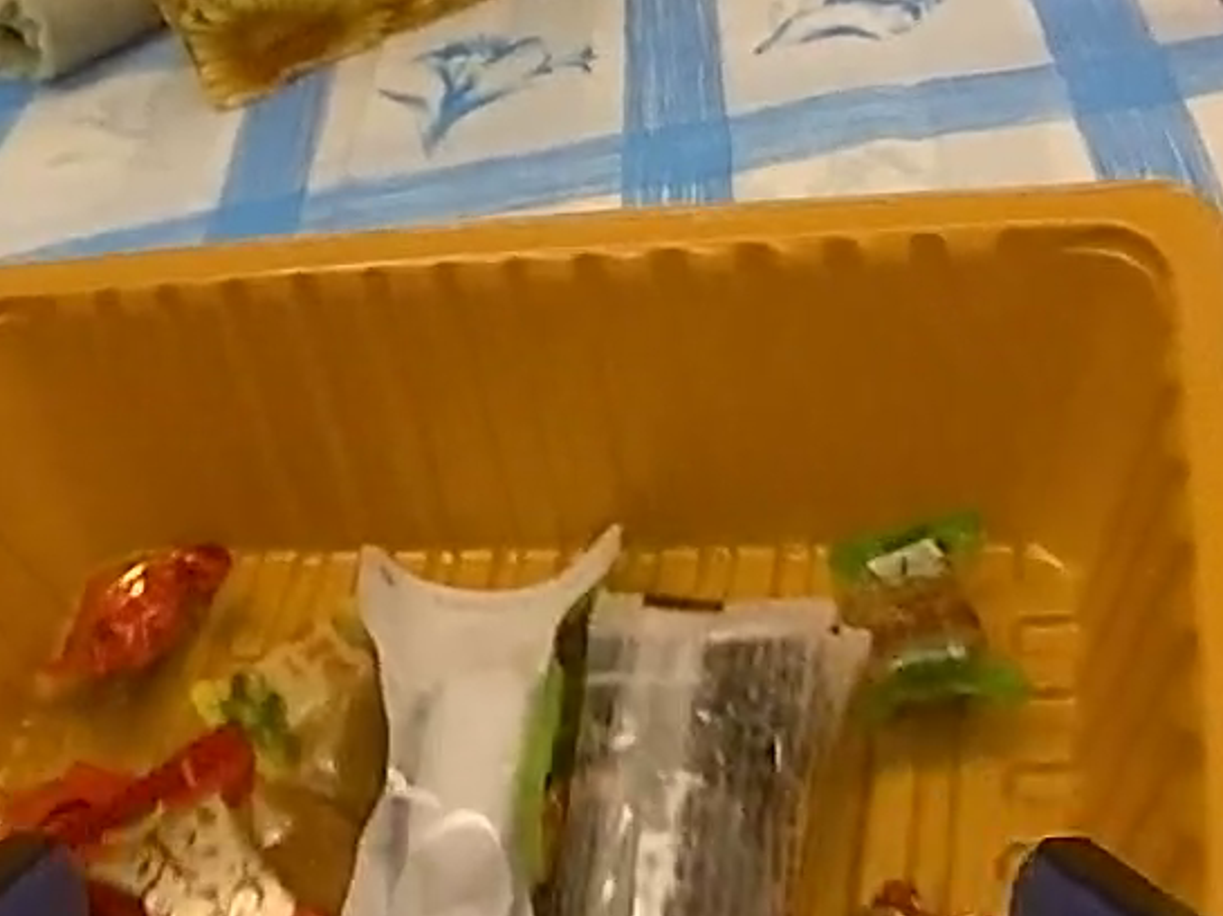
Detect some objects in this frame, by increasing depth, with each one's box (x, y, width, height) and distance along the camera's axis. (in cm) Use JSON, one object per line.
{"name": "clear plastic snack packet", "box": [191, 615, 186, 193], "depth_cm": 30.8}
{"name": "red wrapped candy", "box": [38, 543, 193, 153], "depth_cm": 34.4}

